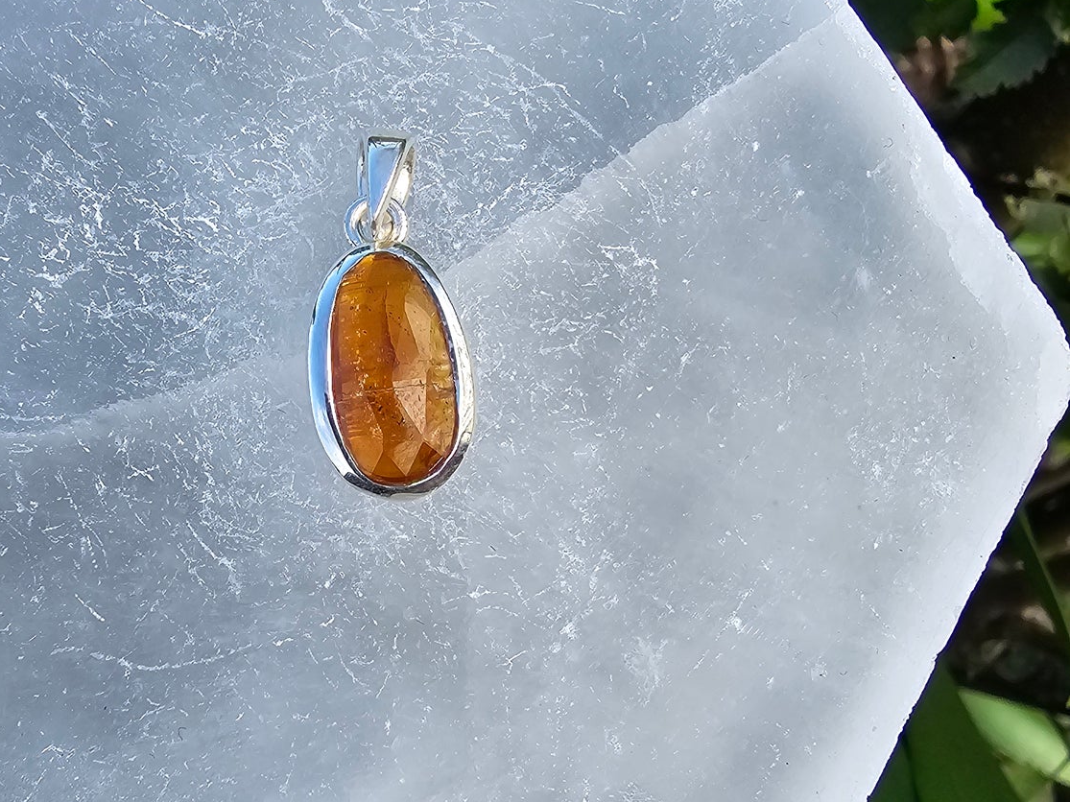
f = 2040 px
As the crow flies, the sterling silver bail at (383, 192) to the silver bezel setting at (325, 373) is 1.6 centimetres.
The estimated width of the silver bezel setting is 1.3 centimetres.
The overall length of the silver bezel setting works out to 2.1 centimetres.
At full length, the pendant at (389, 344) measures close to 2.9 centimetres.
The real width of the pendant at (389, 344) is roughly 1.3 centimetres.
